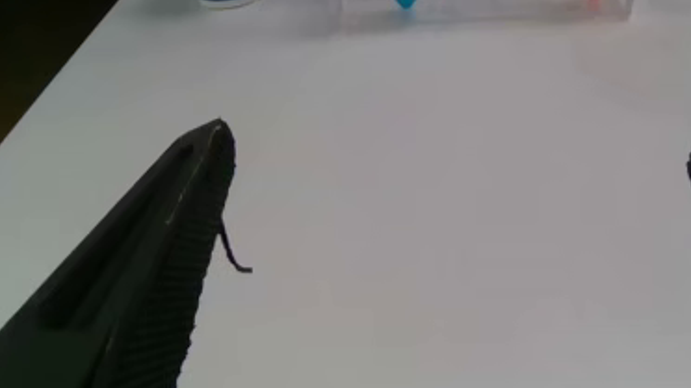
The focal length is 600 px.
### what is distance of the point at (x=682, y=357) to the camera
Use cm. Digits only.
23.7

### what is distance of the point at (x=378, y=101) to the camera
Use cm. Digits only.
39.5

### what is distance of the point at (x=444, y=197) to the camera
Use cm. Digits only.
32.1

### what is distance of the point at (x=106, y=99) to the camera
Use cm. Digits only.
43.3

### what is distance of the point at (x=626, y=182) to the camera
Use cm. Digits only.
31.2

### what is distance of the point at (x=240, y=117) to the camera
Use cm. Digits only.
39.8

